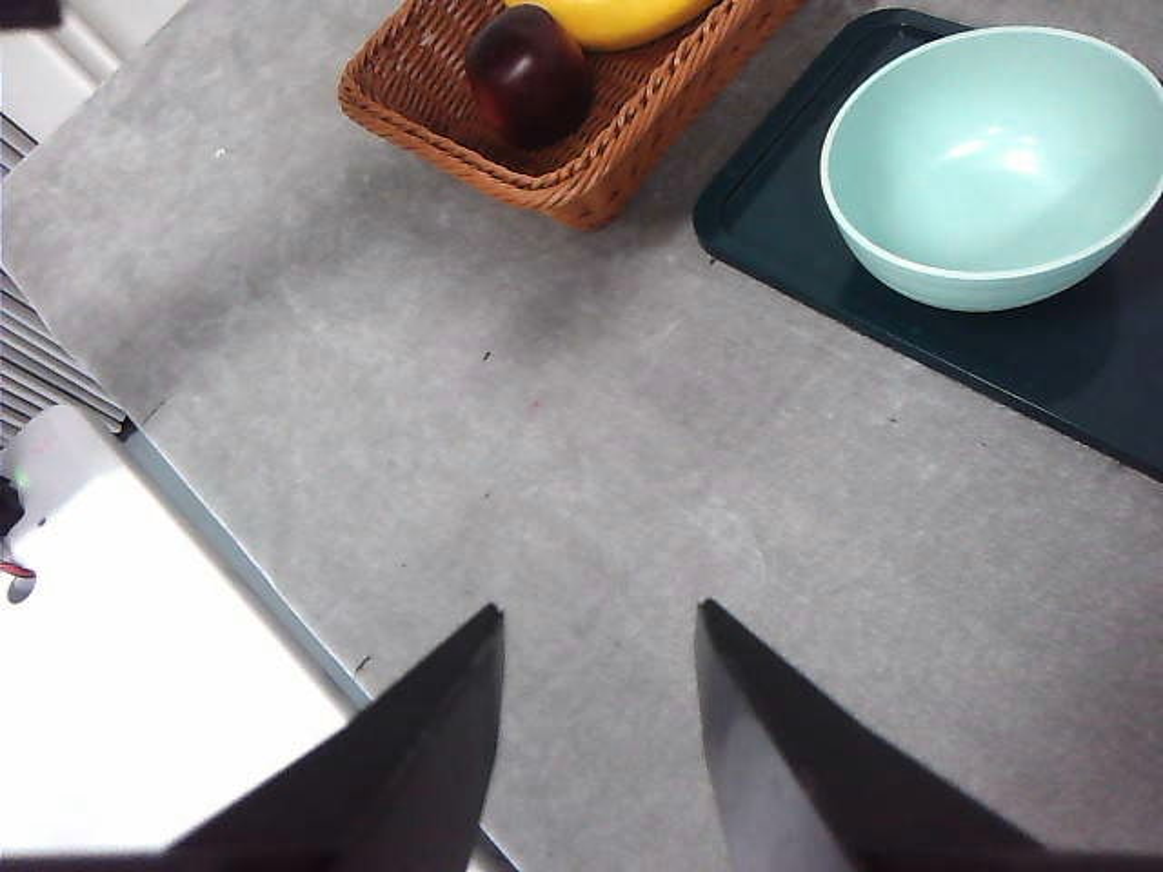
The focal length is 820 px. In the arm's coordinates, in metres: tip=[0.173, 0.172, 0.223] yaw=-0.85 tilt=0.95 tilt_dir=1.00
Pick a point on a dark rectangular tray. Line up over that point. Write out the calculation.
Dark rectangular tray: pixel (1073, 358)
Where the gripper would land: (802, 794)
Offset right in the picture ≈ 0.122 m
Offset up in the picture ≈ 0.150 m
Picture right, in the arm's axes = (cos(yaw), sin(yaw)) = (cos(-0.85), sin(-0.85)) = (0.660, -0.751)
Picture up, in the arm's axes = (-sin(yaw), cos(yaw)) = (0.751, 0.660)
Move = offset right × picture right + offset up × picture up = 0.122 × (0.660, -0.751) + 0.150 × (0.751, 0.660) = (0.193, 0.007) m
Goal = tip + move = (0.173, 0.172) + (0.193, 0.007) = (0.366, 0.179) m
Length of the move = √(0.193² + 0.007²) = 0.193 m
Already lined up (within 0.02 m)? 0.193 ≥ 0.02, so no
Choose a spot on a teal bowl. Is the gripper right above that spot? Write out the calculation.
Teal bowl: pixel (991, 164)
Where the gripper would land: (802, 794)
Offset right in the picture ≈ 0.113 m
Offset up in the picture ≈ 0.245 m
Picture right, in the arm's axes = (cos(yaw), sin(yaw)) = (cos(-0.85), sin(-0.85)) = (0.660, -0.751)
Picture up, in the arm's axes = (-sin(yaw), cos(yaw)) = (0.751, 0.660)
Move = offset right × picture right + offset up × picture up = 0.113 × (0.660, -0.751) + 0.245 × (0.751, 0.660) = (0.259, 0.077) m
Goal = tip + move = (0.173, 0.172) + (0.259, 0.077) = (0.432, 0.249) m
Length of the move = √(0.259² + 0.077²) = 0.270 m
Lined up (within 0.02 m)? 0.270 ≥ 0.02, so no
